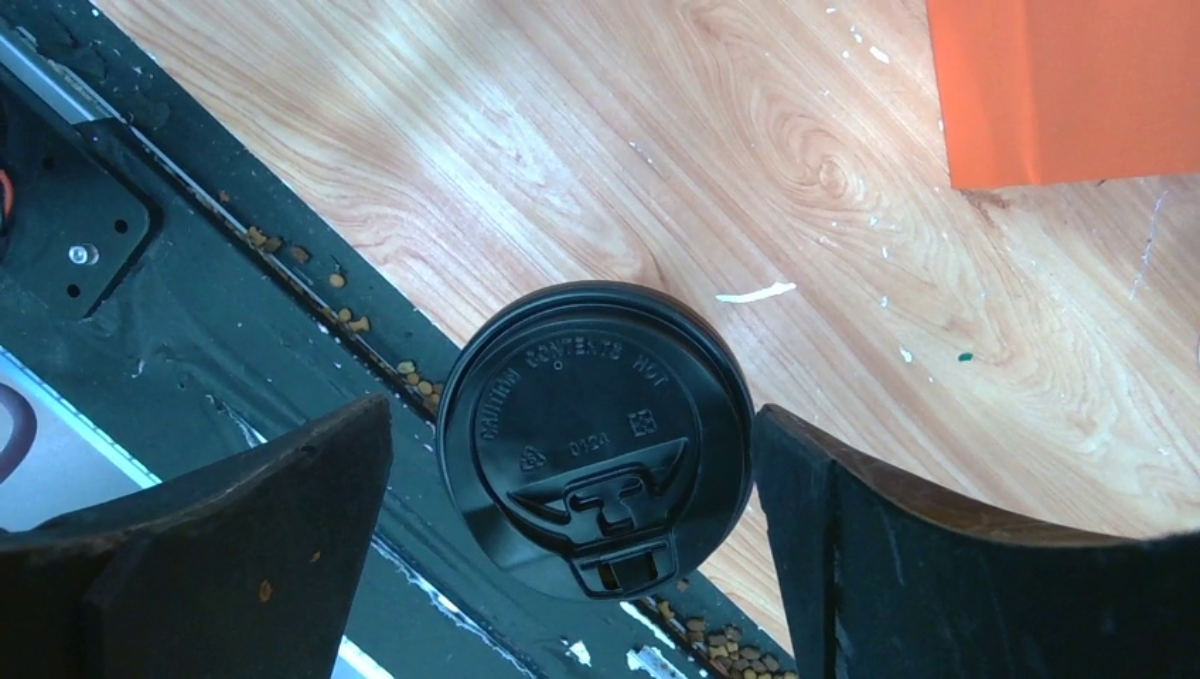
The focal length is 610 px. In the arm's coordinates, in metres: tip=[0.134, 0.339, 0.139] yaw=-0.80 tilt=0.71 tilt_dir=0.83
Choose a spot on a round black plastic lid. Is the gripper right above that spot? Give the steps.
Round black plastic lid: at (593, 420)
Spot straight below the gripper: (570, 406)
Offset right in the picture ≈ 0.006 m
Offset up in the picture ≈ -0.004 m
Picture right, in the arm's axes = (cos(yaw), sin(yaw)) = (cos(-0.80), sin(-0.80)) = (0.697, -0.717)
Picture up, in the arm's axes = (-sin(yaw), cos(yaw)) = (0.717, 0.697)
Move = offset right · picture right + offset up · picture up = 0.006 · (0.697, -0.717) + (-0.004) · (0.717, 0.697) = (0.001, -0.007) m
Target = tip + move = (0.134, 0.339) + (0.001, -0.007) = (0.135, 0.332) m
Distance to move = √(0.001² + (-0.007)²) = 0.007 m
Lined up (within 0.02 m)? 0.007 < 0.02, so yes
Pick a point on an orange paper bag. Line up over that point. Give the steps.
Orange paper bag: at (1069, 74)
Spot straight below the gripper: (570, 406)
Offset right in the picture ≈ 0.141 m
Offset up in the picture ≈ 0.086 m
Picture right, in the arm's axes = (cos(yaw), sin(yaw)) = (cos(-0.80), sin(-0.80)) = (0.697, -0.717)
Picture up, in the arm's axes = (-sin(yaw), cos(yaw)) = (0.717, 0.697)
Move = offset right · picture right + offset up · picture up = 0.141 · (0.697, -0.717) + 0.086 · (0.717, 0.697) = (0.160, -0.041) m
Target = tip + move = (0.134, 0.339) + (0.160, -0.041) = (0.294, 0.298) m
Distance to move = √(0.160² + (-0.041)²) = 0.165 m
Lined up already (within 0.02 m)? 0.165 ≥ 0.02, so no
